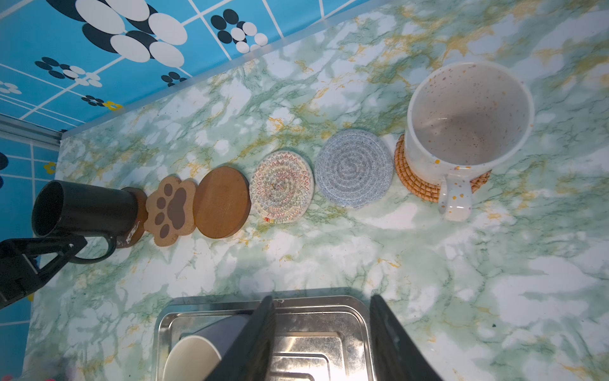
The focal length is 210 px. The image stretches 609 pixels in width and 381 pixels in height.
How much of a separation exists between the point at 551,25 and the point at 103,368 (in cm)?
81.7

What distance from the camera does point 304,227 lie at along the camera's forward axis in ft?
0.99

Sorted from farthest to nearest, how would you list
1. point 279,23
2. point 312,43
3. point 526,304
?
point 279,23
point 312,43
point 526,304

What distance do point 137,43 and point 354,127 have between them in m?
0.43

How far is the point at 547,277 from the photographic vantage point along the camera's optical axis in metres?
0.22

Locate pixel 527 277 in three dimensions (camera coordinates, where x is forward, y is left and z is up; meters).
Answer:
(0.222, -0.220, -0.090)

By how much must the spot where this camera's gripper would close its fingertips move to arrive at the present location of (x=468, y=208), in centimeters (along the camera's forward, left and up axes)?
(7.5, -12.1, 3.4)

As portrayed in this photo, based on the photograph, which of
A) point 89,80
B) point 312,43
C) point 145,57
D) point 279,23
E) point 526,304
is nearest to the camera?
point 526,304

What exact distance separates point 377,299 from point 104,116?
691mm

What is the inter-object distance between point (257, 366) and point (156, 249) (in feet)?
1.33

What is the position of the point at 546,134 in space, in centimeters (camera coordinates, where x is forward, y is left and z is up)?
(24.1, -26.2, 5.5)

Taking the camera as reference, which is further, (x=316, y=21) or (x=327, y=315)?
(x=316, y=21)

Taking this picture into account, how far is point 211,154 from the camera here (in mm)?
380

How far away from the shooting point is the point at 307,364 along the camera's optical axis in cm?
26.7

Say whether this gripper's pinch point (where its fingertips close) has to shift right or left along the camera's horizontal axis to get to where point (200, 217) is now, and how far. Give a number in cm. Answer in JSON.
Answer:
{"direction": "left", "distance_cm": 19.2}

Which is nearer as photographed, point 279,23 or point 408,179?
point 408,179

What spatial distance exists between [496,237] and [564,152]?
11.4 cm

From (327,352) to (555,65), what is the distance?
1.391 feet

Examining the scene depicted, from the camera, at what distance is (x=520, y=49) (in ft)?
0.88

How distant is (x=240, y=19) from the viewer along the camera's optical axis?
0.38 meters

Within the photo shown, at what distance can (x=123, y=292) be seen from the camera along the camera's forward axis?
38.0cm

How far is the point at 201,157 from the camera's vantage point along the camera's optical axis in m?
0.39

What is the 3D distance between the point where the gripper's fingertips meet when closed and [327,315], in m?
0.20

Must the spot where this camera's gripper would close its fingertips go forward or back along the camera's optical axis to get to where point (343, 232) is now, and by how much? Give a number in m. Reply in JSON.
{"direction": "forward", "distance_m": 0.190}

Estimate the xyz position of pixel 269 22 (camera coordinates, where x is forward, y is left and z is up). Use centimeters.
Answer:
(38.7, 8.6, 27.8)

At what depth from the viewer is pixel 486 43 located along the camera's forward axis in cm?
28.0

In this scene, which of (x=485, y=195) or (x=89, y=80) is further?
(x=89, y=80)
